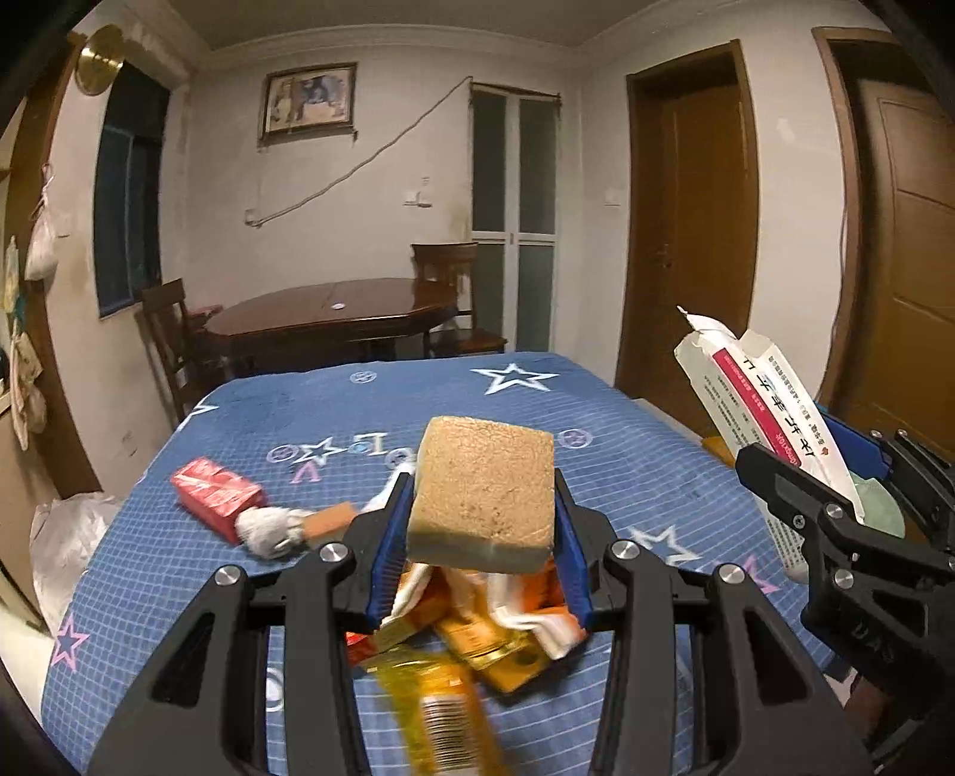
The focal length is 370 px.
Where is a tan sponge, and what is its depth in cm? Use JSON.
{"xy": [482, 513], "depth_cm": 9.4}
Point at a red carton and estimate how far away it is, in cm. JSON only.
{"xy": [210, 491], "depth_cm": 28.1}
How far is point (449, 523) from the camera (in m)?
0.09
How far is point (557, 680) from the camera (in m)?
0.18
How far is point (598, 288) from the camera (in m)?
2.40
